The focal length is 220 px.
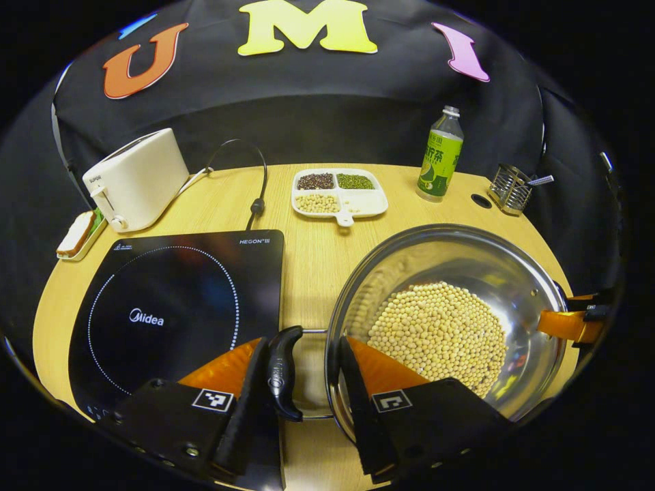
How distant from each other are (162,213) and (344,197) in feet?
1.135

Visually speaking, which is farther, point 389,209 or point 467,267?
point 389,209

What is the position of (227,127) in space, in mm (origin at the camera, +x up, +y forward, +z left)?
(340, 429, 242)

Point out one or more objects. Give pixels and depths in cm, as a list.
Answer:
- induction cooktop (175, 314): 15.3 cm
- steel pot (455, 314): 19.6 cm

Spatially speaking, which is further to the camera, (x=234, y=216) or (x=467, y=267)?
(x=234, y=216)

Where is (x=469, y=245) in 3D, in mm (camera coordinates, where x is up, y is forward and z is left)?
(1, 202, -155)

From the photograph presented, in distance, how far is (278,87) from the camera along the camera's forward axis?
1.234 feet

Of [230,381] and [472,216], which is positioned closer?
[230,381]

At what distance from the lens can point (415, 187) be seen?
1.319 feet

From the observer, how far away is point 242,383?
7.9 centimetres

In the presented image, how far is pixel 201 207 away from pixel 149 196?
0.105 m

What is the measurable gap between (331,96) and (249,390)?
0.592 m

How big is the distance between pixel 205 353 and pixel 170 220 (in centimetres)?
30.3

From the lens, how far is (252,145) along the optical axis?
48.2 centimetres

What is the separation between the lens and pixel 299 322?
20.7 cm

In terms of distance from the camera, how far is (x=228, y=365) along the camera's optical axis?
0.095m

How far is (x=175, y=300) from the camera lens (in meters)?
0.163

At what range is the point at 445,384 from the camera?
6.7 cm
